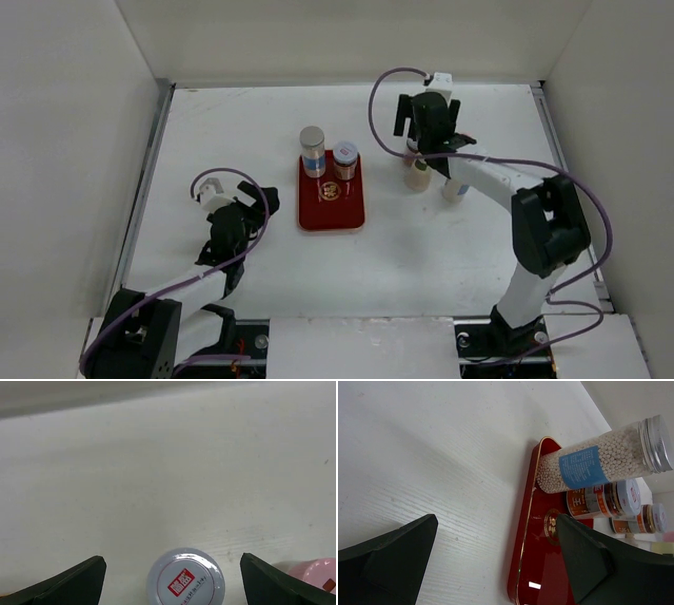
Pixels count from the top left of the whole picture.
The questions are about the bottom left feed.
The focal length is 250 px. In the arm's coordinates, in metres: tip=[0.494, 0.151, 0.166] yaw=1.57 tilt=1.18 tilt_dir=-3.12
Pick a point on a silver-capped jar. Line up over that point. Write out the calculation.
Silver-capped jar: at (185, 585)
Where the gripper would land: (177, 570)
Gap right in the picture ≈ 0.006 m
Gap up in the picture ≈ -0.011 m
Picture right, in the arm's axes = (cos(yaw), sin(yaw)) = (cos(1.57), sin(1.57)) = (0.001, 1.000)
Picture up, in the arm's axes = (-sin(yaw), cos(yaw)) = (-1.000, 0.001)
Move = gap right × picture right + gap up × picture up = 0.006 × (0.001, 1.000) + (-0.011) × (-1.000, 0.001) = (0.011, 0.006) m
New position = tip + move = (0.494, 0.151) + (0.011, 0.006) = (0.505, 0.157) m
Distance to move = √(0.011² + 0.006²) = 0.013 m
Lined up to begin with (within 0.02 m)? 0.013 < 0.02, so yes
